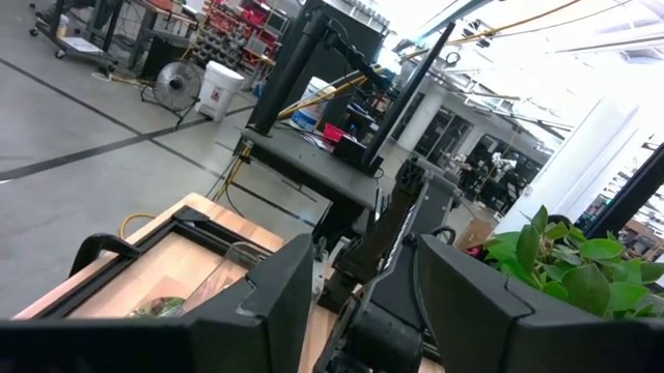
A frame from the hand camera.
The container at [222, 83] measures 0.32 m across.
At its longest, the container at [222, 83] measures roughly 0.57 m.
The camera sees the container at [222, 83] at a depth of 3.62 m.
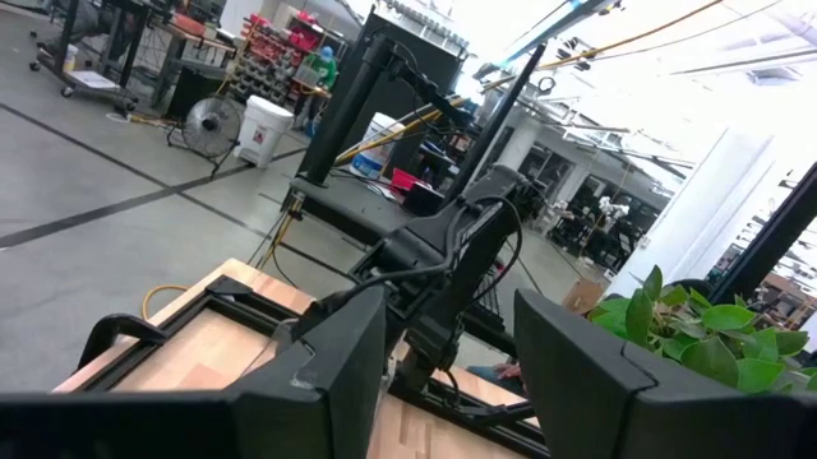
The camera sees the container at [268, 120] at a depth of 3.63 m.
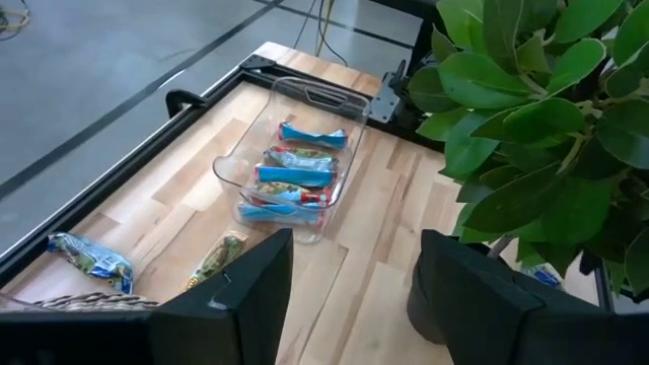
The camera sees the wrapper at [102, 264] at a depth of 0.41 m.
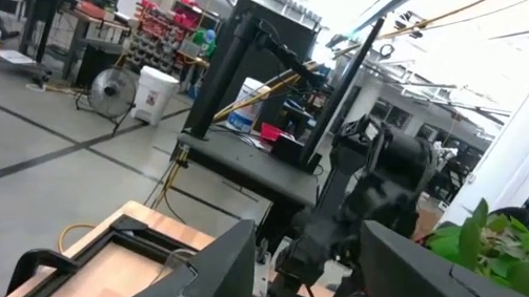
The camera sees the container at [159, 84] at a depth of 3.63 m.
